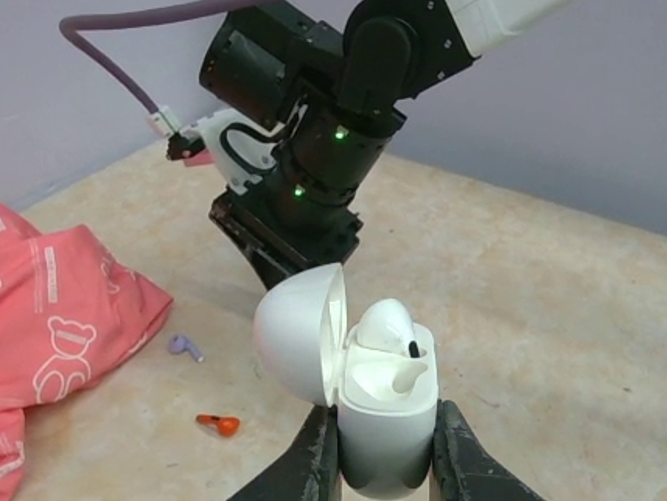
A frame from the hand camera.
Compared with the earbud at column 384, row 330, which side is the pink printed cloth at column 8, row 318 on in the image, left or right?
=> left
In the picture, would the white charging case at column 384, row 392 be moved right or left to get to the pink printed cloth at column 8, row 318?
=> left
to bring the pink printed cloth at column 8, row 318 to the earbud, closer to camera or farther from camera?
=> closer
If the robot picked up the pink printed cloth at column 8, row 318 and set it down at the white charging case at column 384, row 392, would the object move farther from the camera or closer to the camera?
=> closer
